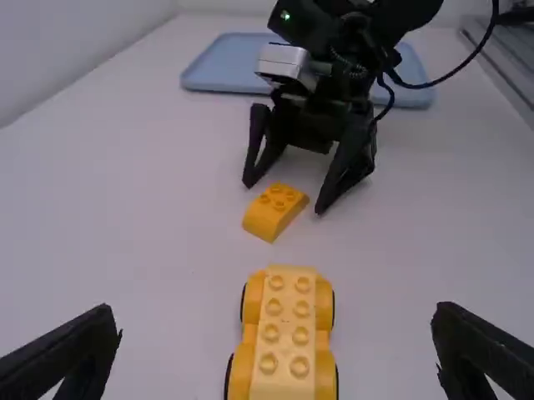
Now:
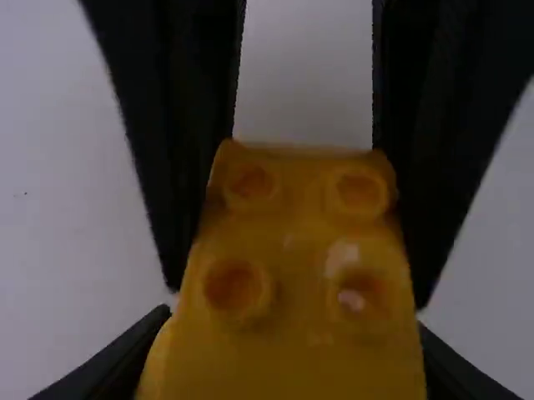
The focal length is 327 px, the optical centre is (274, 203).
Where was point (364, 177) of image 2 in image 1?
moved
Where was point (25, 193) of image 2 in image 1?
[194, 275]
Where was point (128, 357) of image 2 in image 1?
on the gripper
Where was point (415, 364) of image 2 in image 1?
on the gripper
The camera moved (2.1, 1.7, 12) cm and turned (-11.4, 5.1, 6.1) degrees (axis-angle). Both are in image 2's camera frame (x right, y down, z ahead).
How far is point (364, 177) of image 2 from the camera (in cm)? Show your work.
Match in image 1: it moved, so can't triangulate
Depth by eye ≈ 5.2 cm
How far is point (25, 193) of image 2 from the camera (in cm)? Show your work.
Match in image 1: (194, 275)
Lens distortion: small
Without the rotation = (194, 275) rotated by (11.4, -5.1, -6.1) degrees = (170, 219)
Parallax in x = 170 − 25 = 145 px
Pixels from centre = 170 − 274 = -104 px
Depth = (focal length × move right − pixels from centre × move ahead) ÷ parallax = (327 × 2.1 − (-104) × 12) ÷ 145 = (686.7 − (-1248)) ÷ 145 = 1934.7 ÷ 145 = 13.3 cm
